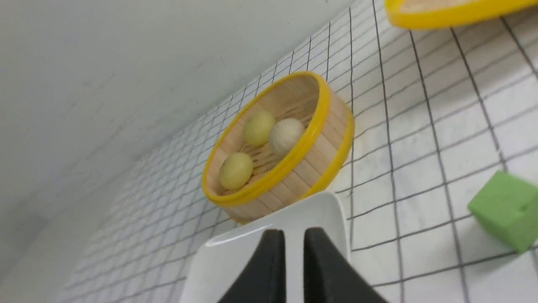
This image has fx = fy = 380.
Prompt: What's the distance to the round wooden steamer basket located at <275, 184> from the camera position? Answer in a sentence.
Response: The distance from the camera to the round wooden steamer basket located at <275, 184> is 42cm.

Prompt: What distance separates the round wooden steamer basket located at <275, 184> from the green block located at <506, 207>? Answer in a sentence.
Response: The Euclidean distance from the round wooden steamer basket located at <275, 184> to the green block located at <506, 207> measures 23cm.

